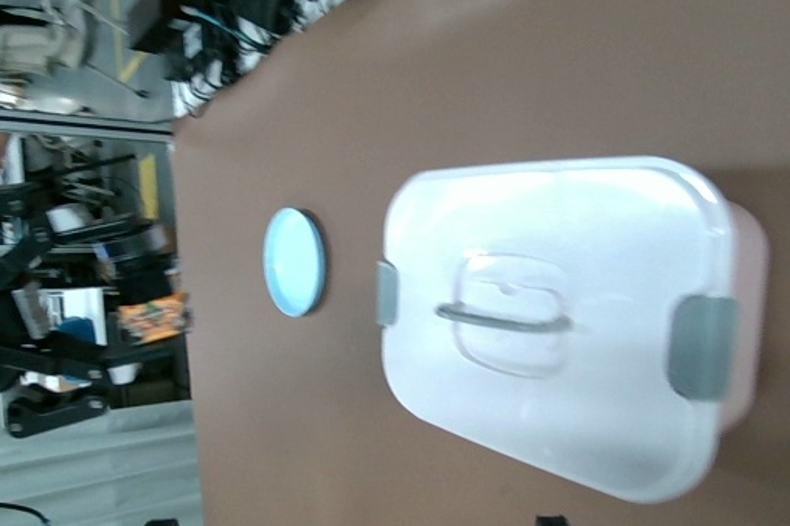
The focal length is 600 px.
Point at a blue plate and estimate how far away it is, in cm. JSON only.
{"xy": [292, 244], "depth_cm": 104.0}
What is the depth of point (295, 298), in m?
1.047
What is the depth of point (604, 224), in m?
0.415
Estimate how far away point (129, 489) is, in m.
2.384
